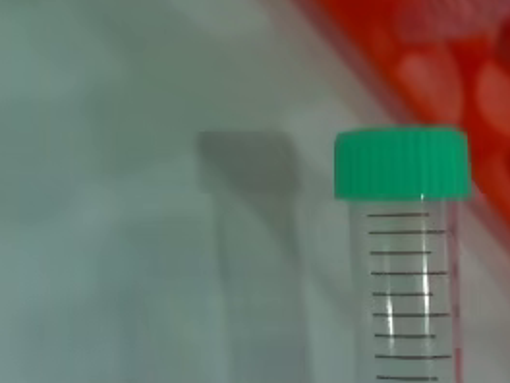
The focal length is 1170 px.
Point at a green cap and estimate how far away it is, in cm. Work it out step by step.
Pixel: (402, 163)
Endpoints: (335, 164), (468, 164)
Size in pixels = 468 - 335 = 133 px
Physical size ≈ 2.0 cm
Distance from the camera = focal length · physical size / size in pixels = 1170 · 2.0 / 133 = 17.6 cm
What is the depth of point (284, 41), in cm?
23.5
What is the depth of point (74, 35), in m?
0.22
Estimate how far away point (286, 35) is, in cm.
23.5
